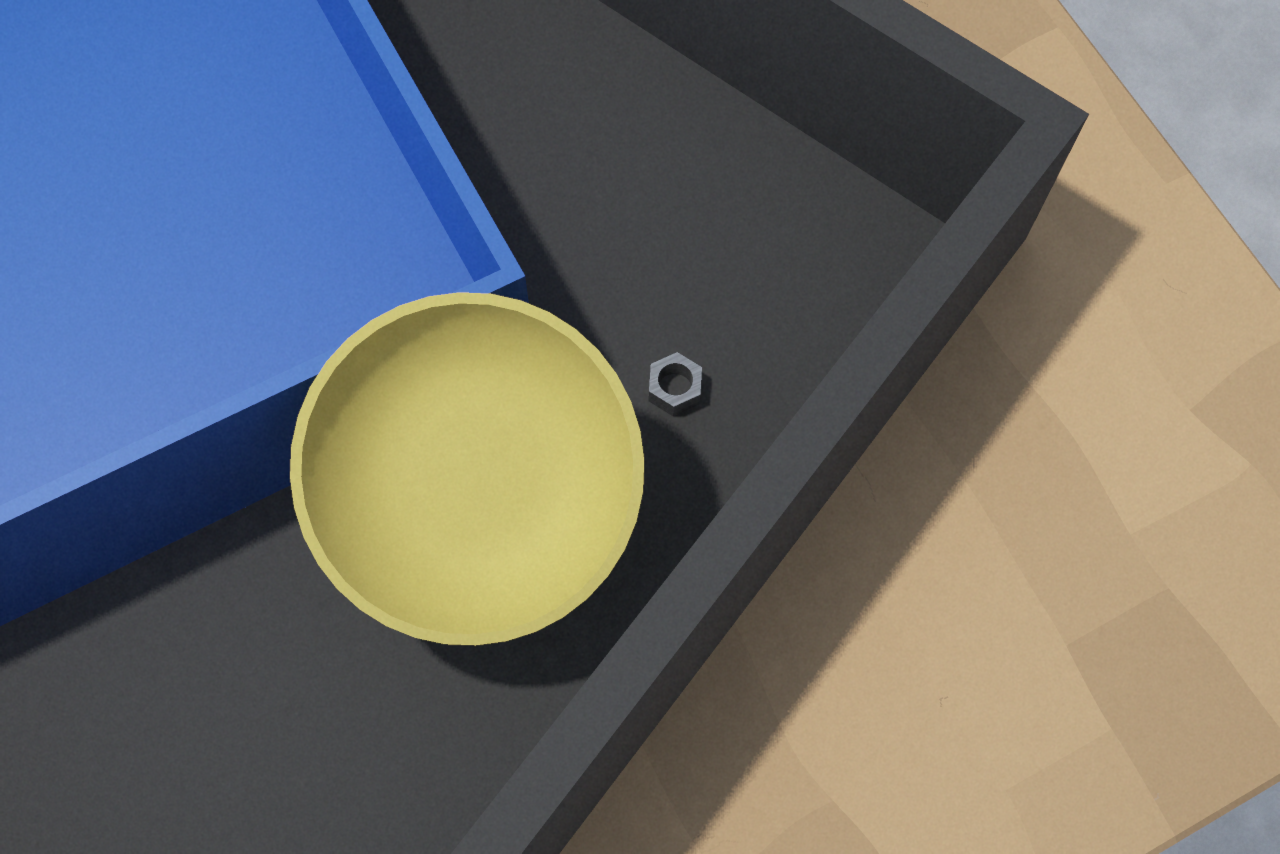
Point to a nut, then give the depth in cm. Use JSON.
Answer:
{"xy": [680, 368], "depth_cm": 48.3}

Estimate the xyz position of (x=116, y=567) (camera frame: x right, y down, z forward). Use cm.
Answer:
(-15.7, 4.2, 46.1)

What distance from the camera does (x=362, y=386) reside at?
1.394 ft

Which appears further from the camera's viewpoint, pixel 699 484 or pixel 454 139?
pixel 454 139

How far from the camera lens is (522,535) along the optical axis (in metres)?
0.435

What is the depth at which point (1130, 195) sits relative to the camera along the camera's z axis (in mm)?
516

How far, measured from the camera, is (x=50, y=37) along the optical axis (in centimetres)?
52.8

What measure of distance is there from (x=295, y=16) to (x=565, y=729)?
0.940ft

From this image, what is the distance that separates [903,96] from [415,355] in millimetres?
169

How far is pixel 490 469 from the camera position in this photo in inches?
17.10

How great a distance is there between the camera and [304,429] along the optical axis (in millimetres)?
413

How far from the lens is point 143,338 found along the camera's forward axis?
487mm

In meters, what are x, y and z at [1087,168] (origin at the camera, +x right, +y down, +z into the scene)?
(0.152, -0.088, 0.520)

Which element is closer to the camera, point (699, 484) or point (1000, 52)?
point (699, 484)

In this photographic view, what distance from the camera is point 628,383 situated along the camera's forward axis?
1.596ft

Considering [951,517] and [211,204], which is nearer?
[951,517]

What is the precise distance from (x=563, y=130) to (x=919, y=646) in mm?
208

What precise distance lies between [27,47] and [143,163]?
0.064 m
